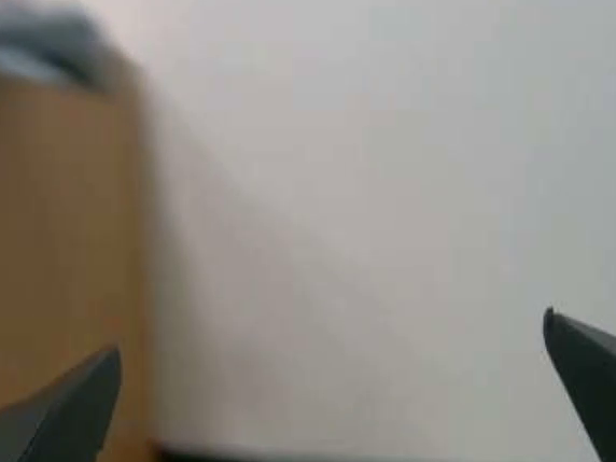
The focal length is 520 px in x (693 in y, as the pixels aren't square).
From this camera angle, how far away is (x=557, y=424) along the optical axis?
735 millimetres

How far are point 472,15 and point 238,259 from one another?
36.6 centimetres

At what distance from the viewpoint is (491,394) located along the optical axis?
731 millimetres

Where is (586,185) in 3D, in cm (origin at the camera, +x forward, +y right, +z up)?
(65.9, 34.5, 4.1)

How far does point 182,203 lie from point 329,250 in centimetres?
20.0

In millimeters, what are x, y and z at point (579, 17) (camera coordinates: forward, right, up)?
(618, 310, 181)

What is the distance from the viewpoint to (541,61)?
0.631m

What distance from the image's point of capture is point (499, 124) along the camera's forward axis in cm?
64.9

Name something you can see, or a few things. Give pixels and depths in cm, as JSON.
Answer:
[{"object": "table", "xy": [46, 259], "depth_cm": 42.4}, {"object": "wall", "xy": [466, 140], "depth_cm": 65.6}]

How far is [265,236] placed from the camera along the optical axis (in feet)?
2.286

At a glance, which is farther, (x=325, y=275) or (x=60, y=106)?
(x=325, y=275)

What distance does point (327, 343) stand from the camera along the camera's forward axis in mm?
727

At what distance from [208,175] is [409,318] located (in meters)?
0.306

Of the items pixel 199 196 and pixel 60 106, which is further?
pixel 199 196

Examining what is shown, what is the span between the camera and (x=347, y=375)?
736 mm

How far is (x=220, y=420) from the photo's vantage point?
0.764 m

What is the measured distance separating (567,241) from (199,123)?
1.584ft

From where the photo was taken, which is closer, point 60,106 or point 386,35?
point 60,106
